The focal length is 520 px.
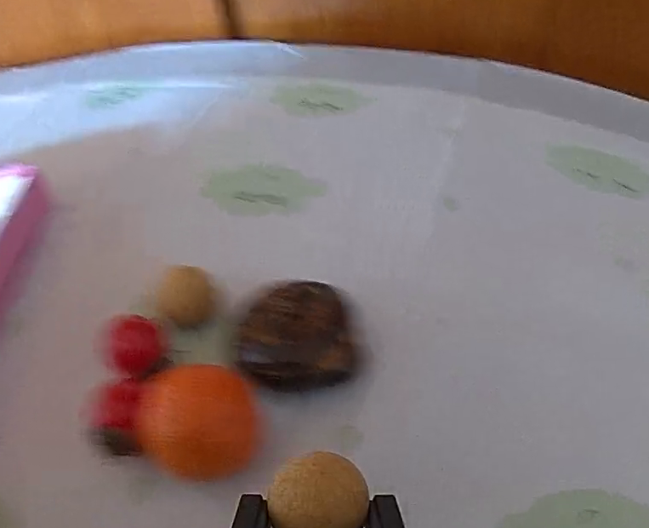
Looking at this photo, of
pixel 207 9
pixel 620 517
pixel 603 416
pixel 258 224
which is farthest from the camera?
pixel 207 9

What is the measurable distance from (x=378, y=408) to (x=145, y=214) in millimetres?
168

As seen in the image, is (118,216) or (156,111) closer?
(118,216)

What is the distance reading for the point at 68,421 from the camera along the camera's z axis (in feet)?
0.62

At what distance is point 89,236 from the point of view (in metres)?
0.27

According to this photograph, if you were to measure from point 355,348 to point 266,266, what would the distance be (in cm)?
7.0

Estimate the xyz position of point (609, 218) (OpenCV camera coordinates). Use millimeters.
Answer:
(148, -30, 245)

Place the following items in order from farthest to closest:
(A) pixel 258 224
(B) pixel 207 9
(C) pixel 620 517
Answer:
(B) pixel 207 9 → (A) pixel 258 224 → (C) pixel 620 517

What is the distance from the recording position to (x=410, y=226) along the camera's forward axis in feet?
0.81

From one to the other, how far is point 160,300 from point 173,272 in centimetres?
1.3

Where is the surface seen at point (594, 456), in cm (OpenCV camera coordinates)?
(9.9, 6.5, 16.2)

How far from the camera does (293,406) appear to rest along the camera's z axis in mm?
187

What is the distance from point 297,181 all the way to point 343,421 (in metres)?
0.14

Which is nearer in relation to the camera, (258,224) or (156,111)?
(258,224)

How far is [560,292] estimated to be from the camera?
0.704 feet

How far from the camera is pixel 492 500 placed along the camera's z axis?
156 mm

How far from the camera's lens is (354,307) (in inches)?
8.56

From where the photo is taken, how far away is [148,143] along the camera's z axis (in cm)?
32.3

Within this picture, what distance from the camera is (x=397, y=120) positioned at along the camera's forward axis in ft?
1.02

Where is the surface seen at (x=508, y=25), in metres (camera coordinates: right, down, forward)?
(0.138, -0.189, 0.358)

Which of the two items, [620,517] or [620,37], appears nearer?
[620,517]

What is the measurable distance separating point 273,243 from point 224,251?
0.02 metres

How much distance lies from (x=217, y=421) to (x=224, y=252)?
4.29 inches
